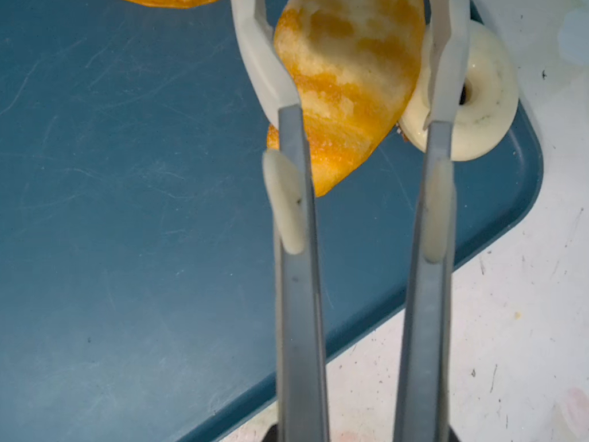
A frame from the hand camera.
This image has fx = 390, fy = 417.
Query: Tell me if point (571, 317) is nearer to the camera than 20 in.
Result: Yes
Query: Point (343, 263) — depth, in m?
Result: 0.23 m
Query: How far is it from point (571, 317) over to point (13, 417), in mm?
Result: 342 mm
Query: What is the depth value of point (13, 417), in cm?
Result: 24 cm
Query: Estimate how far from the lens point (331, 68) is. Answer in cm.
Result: 16 cm
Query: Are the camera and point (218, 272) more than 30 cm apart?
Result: No
